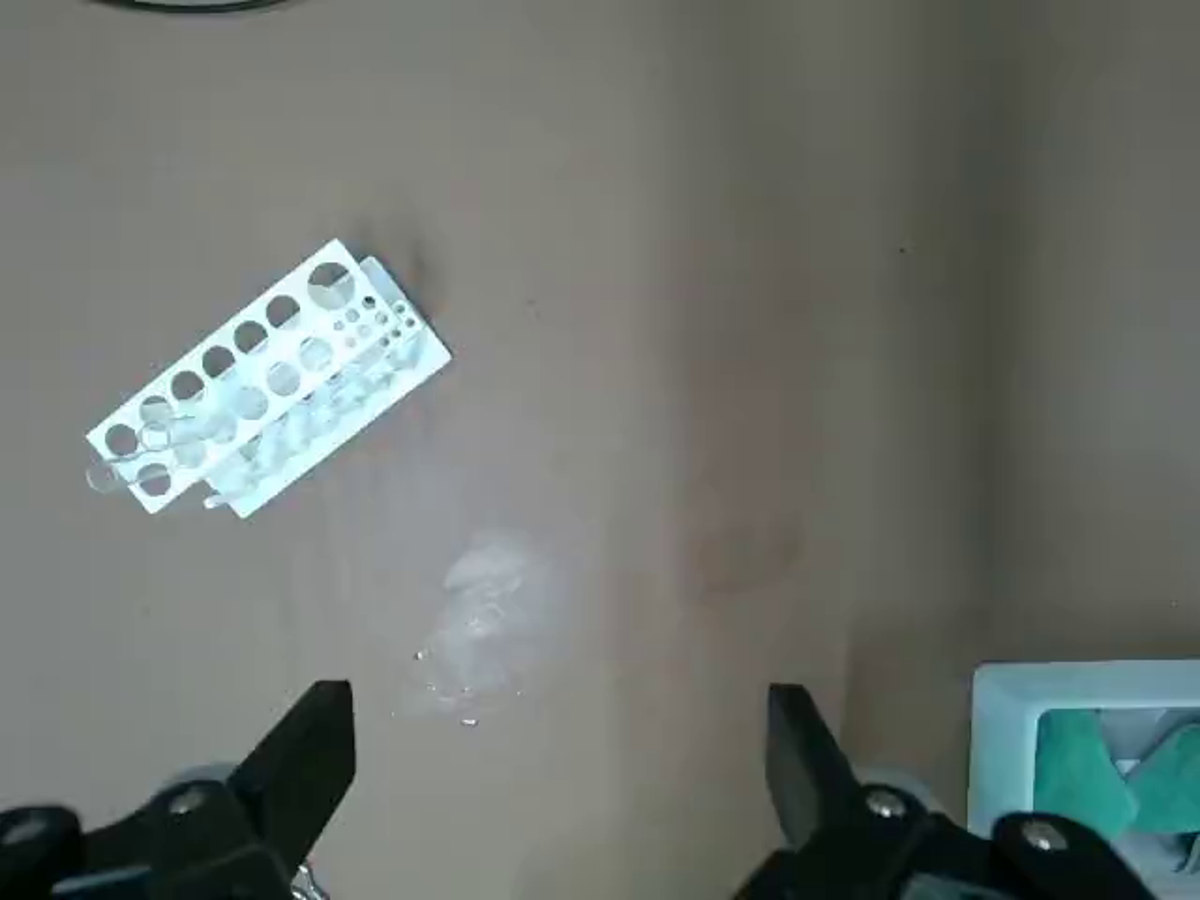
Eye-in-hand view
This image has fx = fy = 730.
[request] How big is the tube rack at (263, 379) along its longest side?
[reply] approx. 0.239 meters
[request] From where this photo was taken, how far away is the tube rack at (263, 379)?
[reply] approx. 0.488 meters
